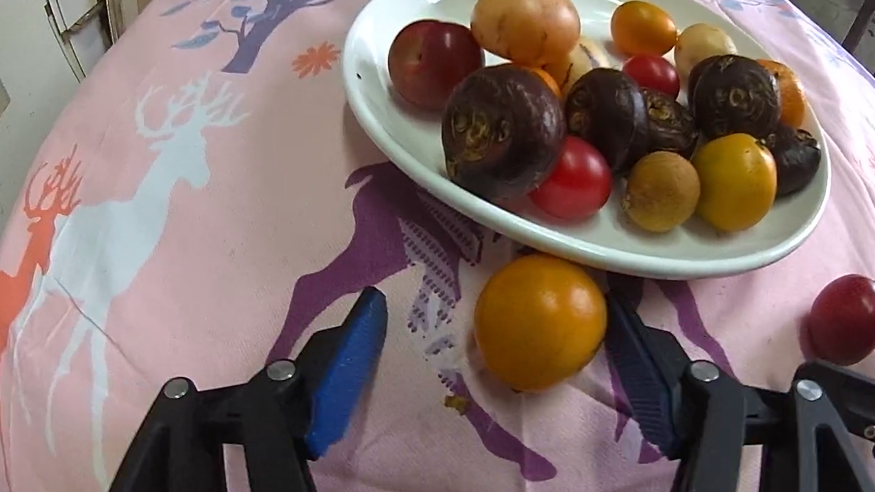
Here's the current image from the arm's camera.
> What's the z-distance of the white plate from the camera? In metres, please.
0.097
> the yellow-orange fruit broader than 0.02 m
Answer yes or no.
yes
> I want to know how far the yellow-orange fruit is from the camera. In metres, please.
0.091
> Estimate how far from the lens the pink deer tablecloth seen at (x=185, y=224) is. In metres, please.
0.129
